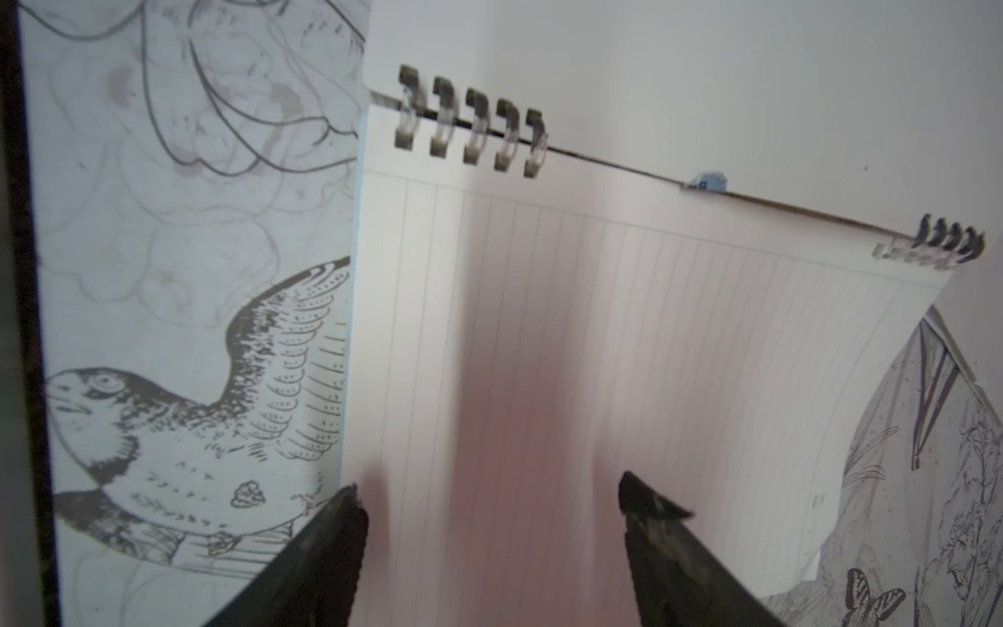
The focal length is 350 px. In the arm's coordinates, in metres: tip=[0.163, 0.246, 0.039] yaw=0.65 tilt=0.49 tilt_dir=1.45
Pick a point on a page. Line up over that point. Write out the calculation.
Page: at (601, 323)
Where the gripper would land: (464, 450)
Error right in the image ≈ 0.049 m
Error up in the image ≈ 0.042 m
Image right, in the arm's axes = (cos(yaw), sin(yaw)) = (cos(0.65), sin(0.65)) = (0.796, 0.605)
Image up, in the arm's axes = (-sin(yaw), cos(yaw)) = (-0.605, 0.796)
Move = error right * image right + error up * image up = 0.049 * (0.796, 0.605) + 0.042 * (-0.605, 0.796) = (0.014, 0.063) m
New position = tip + move = (0.163, 0.246) + (0.014, 0.063) = (0.177, 0.309) m
Length of the move = sqrt(0.014^2 + 0.063^2) = 0.065 m
Already lined up (within 0.02 m)? 0.065 >= 0.02, so no
